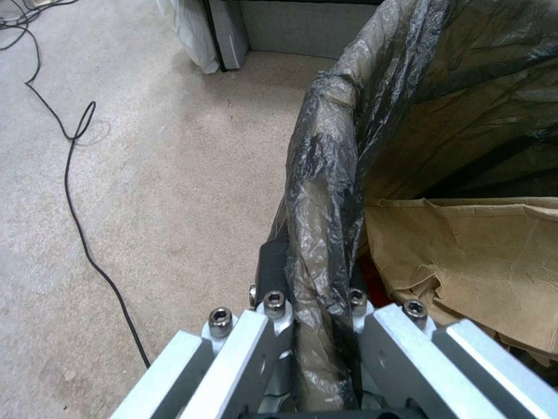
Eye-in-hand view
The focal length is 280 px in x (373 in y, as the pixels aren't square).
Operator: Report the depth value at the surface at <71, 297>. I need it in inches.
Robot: 21.7 in.
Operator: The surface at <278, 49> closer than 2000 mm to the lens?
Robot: Yes.
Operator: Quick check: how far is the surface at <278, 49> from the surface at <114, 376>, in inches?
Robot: 28.5 in.
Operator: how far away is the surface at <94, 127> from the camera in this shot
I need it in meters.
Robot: 0.790 m.
